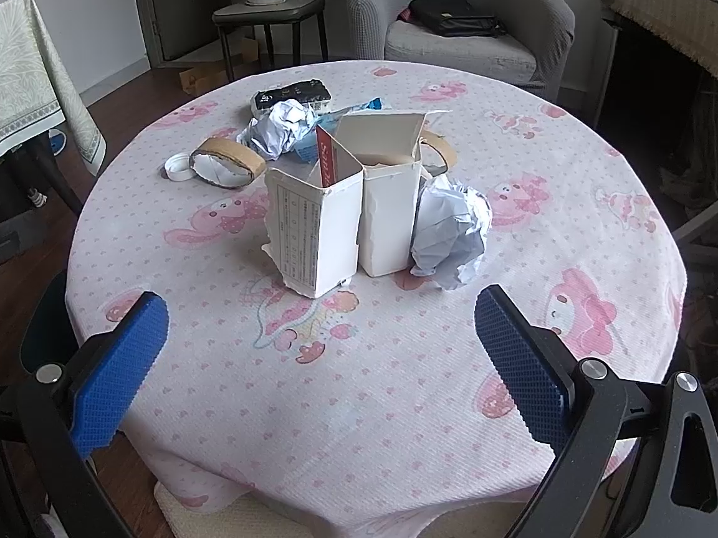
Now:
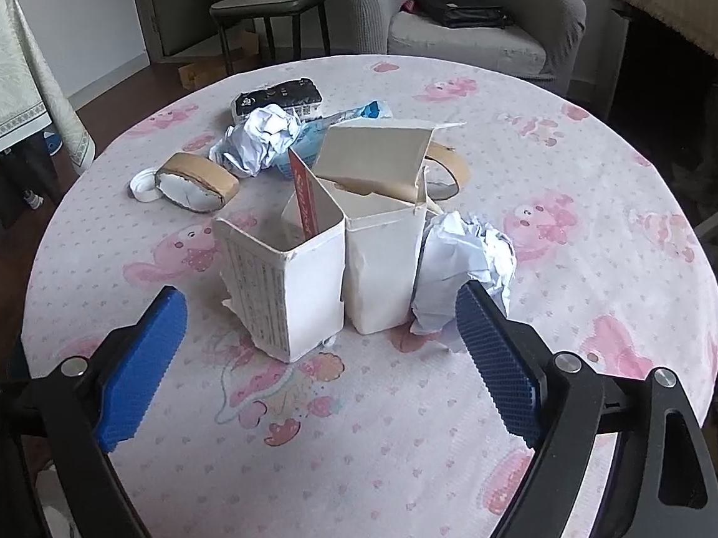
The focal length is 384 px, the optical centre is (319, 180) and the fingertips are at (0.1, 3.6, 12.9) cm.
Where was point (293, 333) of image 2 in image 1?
[320, 266]
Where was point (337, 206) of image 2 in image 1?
[356, 161]
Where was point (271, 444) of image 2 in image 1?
[301, 362]
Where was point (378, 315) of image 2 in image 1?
[385, 259]
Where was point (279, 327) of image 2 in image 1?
[310, 260]
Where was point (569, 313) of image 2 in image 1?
[540, 265]
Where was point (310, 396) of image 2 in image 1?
[332, 324]
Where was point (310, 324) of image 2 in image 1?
[332, 264]
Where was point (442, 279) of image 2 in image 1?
[434, 224]
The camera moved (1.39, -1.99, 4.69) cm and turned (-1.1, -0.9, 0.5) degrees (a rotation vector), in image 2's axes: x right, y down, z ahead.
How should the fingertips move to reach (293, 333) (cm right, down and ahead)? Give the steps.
Same point in image 1: (320, 266)
Lens distortion: too large to triangulate
Depth ≈ 13.6 cm
Right of the camera ≈ -1.0 cm
Down from the camera ≈ 5.7 cm
Offset = (right, down, depth) - fingertips = (-1.0, 5.7, 13.6) - (0.1, 3.6, 12.9) = (-1.1, 2.1, 0.7) cm
Would the fingertips close on that exact spot? no
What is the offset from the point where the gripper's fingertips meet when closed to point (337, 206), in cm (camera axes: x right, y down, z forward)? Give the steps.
Same point in image 1: (356, 161)
Lens distortion: small
With the camera's turn undone = (356, 161) rotated by (1.1, 0.9, -0.5) degrees = (362, 153)
Parallax in y = 153 - 206 = -53 px
Pixels from centre = 153 - 180 = -27 px
Depth = (focal length · move down - pixels from centre · move ahead) / parallax = (384 · (-1.99) - (-27) · 4.69) / (-53) = (-764.16 - (-126.63)) / (-53) = -637.53 / (-53) = 12.0 cm
Right of the camera = (x - centre x) · depth / focal length = (337 - 319) · 12.0 / 384 = 0.6 cm
Down from the camera = (y - centre y) · depth / focal length = (206 - 180) · 12.0 / 384 = 0.8 cm
Offset = (right, down, depth) - fingertips = (0.6, 0.8, 12.0) - (0.1, 3.6, 12.9) = (0.5, -2.8, -0.9) cm
Would the fingertips close on that exact spot? no
